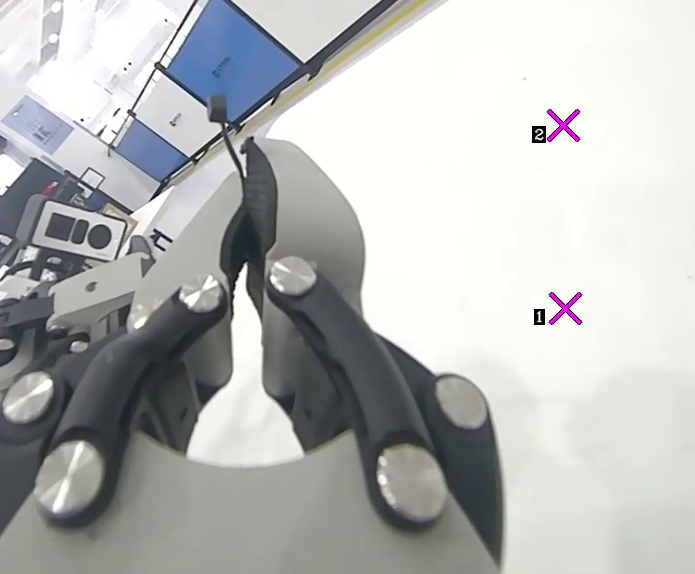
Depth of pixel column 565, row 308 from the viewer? 0.225 meters.
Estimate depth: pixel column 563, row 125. 0.270 meters.
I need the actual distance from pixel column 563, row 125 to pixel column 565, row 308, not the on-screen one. 0.120 meters.
